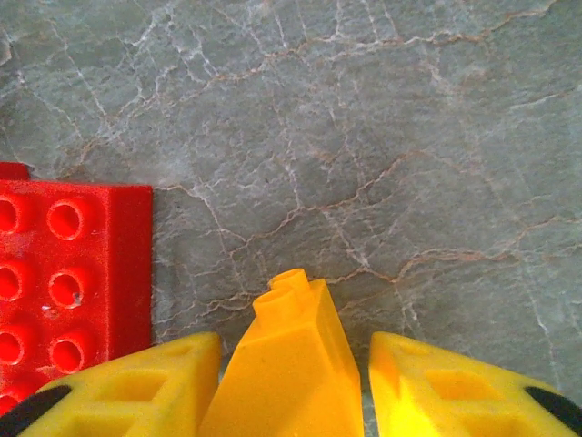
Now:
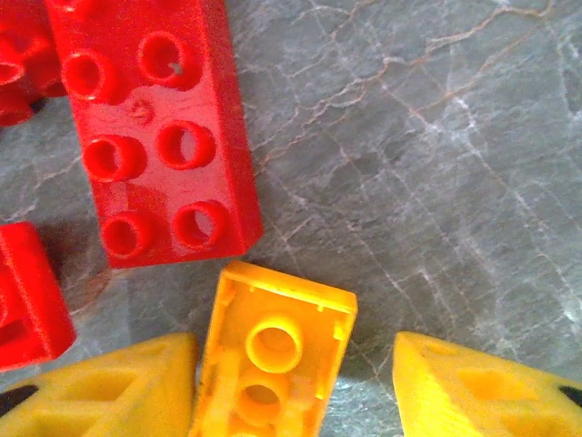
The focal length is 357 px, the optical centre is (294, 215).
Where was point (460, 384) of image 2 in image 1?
on the gripper
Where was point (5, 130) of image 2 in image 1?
out of view
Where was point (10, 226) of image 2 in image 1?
out of view
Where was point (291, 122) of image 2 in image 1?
[187, 311]
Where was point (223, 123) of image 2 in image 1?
[113, 332]
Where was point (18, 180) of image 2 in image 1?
out of view
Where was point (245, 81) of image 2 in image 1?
[156, 270]
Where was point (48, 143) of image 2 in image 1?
out of view
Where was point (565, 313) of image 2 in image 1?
out of view
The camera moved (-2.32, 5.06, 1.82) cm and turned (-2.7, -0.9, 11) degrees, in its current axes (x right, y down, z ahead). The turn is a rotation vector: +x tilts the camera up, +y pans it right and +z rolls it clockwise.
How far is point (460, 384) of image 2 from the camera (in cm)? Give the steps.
In image 1: it moves with the camera, so can't triangulate
Depth by eye ≈ 6.5 cm
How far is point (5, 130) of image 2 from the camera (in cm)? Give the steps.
In image 1: out of view, so can't triangulate
Depth by eye ≈ 9.7 cm
